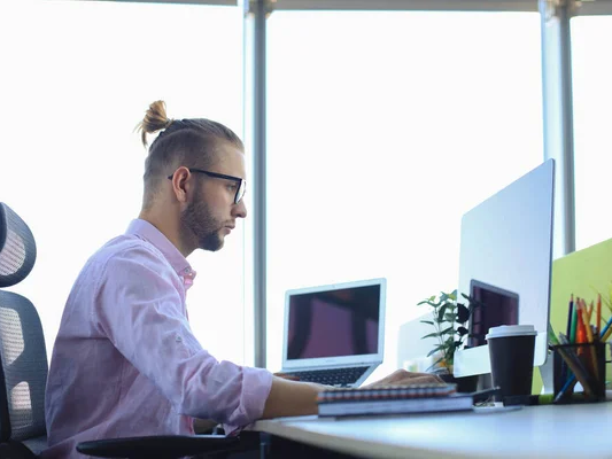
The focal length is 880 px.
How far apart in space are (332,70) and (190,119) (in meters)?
2.34

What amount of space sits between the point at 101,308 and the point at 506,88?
3221 millimetres

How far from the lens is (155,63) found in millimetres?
4155

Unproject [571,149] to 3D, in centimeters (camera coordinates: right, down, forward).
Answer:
(130, -39, 432)

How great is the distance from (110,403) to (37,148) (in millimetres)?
2547

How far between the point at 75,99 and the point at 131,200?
0.54 meters

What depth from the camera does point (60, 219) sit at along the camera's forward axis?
3918mm

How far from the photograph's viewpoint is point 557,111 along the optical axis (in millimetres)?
4354

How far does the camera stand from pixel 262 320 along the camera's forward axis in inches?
160

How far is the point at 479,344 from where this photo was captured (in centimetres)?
192

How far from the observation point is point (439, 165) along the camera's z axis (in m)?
4.30

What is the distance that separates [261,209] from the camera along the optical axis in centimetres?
411

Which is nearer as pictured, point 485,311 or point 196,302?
point 485,311

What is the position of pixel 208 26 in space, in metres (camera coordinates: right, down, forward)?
(-0.47, -0.98, 4.25)

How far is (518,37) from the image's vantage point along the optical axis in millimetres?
4479

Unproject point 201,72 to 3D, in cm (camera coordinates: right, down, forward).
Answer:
(-50, -74, 418)

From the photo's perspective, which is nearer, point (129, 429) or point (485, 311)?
point (129, 429)

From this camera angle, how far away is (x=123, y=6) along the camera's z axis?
13.8 feet

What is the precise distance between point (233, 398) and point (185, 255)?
682 millimetres

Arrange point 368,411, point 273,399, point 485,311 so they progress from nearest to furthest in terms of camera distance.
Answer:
point 368,411 < point 273,399 < point 485,311

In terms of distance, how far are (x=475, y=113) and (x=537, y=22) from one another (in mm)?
588

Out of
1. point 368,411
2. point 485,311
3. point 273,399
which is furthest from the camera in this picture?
point 485,311

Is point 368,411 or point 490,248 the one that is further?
point 490,248
